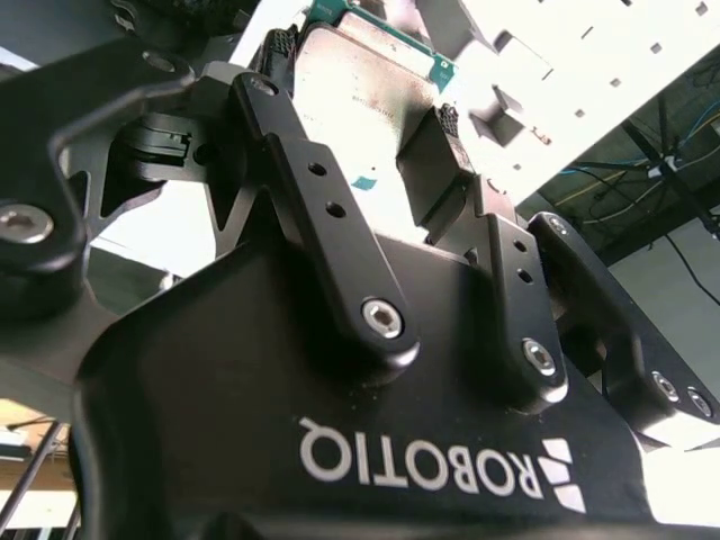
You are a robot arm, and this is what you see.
Between the spot at pixel (525, 270) and the cpu seen at (360, 84), the one lying at greater depth is the cpu seen at (360, 84).
In this image, the depth of the spot at pixel (575, 397) is roughly 9.1 cm.
Measured from the camera, the spot at pixel (240, 82) is 11.3 cm away.
Relative to the camera, the spot at pixel (21, 222) sits at a depth of 6.3 cm.
The actual distance between the spot at pixel (385, 60) and the cpu seen at (360, 84) is close to 1.1 cm.
A string stretched from the spot at pixel (349, 90) to the spot at pixel (525, 270) would measure 8.7 cm.
